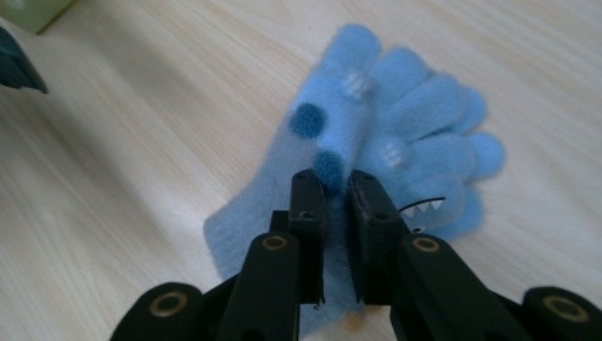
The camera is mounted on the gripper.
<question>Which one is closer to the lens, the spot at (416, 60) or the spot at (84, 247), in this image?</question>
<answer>the spot at (416, 60)</answer>
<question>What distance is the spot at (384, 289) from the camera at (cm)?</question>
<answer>6.7 cm</answer>
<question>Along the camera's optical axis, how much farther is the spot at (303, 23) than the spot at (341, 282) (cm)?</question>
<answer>8.6 cm</answer>
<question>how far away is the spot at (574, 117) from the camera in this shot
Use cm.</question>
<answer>13.7 cm</answer>
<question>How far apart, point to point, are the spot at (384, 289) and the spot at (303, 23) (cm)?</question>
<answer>15.0 cm</answer>
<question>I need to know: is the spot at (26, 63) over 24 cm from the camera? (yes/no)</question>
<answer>no</answer>
